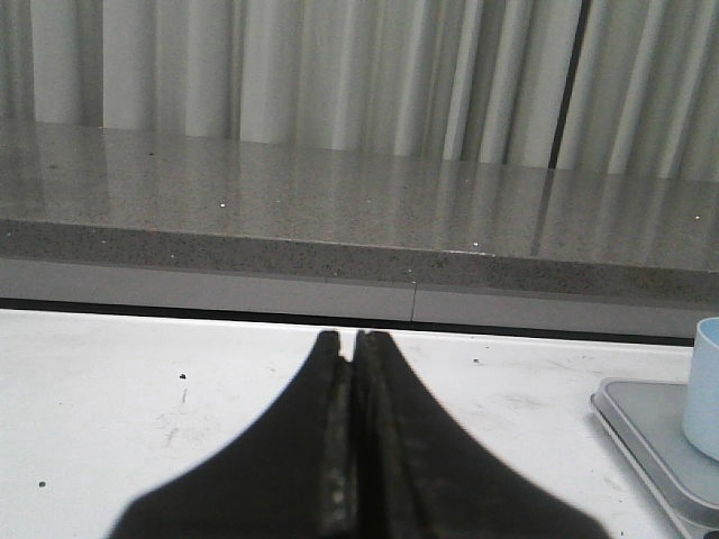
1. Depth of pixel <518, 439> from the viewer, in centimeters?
I'd estimate 44.2 centimeters.
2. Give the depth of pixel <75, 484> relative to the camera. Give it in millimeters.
Maybe 354 millimeters.
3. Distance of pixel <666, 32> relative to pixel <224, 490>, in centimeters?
Around 135.7 centimeters.
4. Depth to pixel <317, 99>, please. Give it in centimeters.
The depth is 116.3 centimeters.
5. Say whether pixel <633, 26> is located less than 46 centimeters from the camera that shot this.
No
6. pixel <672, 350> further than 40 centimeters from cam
Yes
